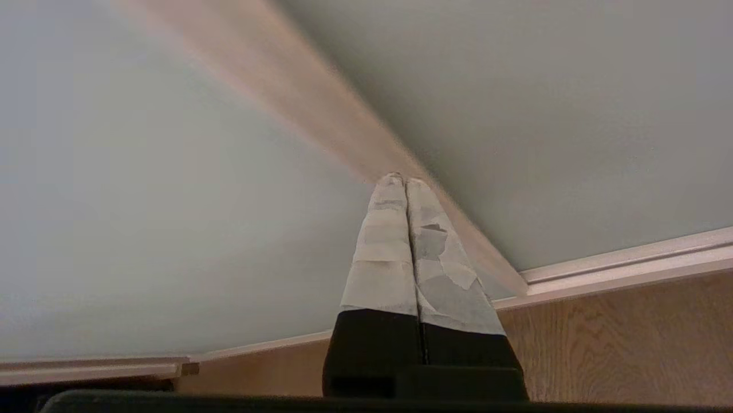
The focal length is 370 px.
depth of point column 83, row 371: 86cm.
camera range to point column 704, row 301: 63cm.
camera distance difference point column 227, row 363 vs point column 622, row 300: 35cm.
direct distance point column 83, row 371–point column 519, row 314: 100cm.
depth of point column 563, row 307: 72cm.
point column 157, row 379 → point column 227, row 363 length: 24cm.
